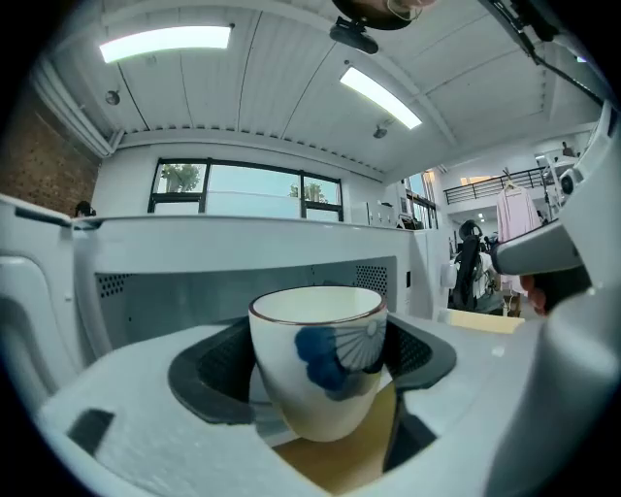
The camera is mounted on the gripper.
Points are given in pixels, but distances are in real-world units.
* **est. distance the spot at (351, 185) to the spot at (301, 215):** 127 cm
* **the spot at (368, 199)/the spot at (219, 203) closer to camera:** the spot at (219, 203)
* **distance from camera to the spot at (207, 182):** 197 cm
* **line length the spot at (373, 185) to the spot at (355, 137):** 133 cm
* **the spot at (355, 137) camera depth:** 211 cm
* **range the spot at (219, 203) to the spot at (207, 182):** 42 cm
